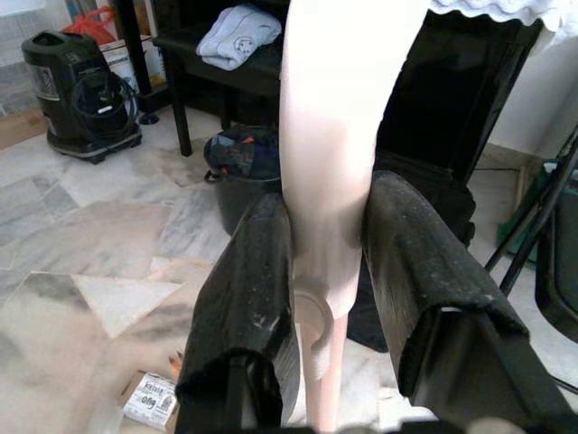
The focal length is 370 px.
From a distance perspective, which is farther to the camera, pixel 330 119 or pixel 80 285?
pixel 80 285

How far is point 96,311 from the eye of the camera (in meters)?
0.944

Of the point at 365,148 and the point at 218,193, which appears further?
the point at 218,193

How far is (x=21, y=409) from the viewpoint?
0.782 metres

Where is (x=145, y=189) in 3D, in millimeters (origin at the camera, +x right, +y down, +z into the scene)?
(-519, -83, 1308)

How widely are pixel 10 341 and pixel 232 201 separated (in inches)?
24.95

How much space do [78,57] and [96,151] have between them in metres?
0.324

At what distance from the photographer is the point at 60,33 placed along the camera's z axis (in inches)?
50.64

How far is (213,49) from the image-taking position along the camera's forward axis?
1.032 metres

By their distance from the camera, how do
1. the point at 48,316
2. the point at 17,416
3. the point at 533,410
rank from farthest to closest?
the point at 48,316 → the point at 17,416 → the point at 533,410

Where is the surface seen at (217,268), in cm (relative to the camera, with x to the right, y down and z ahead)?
(-1.4, 1.1, 7.0)

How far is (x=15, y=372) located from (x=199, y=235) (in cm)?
55.0

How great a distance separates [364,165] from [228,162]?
0.944m

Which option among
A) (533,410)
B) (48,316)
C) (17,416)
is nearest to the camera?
(533,410)

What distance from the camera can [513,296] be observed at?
1.031 meters

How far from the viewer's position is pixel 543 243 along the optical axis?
0.680m

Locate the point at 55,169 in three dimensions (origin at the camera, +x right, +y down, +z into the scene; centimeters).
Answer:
(-88.4, -16.2, 136.7)

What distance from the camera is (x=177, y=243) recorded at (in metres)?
1.126

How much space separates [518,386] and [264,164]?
0.933 m

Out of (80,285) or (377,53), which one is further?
(80,285)

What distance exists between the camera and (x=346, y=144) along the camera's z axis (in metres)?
0.075

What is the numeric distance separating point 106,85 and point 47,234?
1.826ft

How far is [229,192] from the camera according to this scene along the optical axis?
1004 millimetres
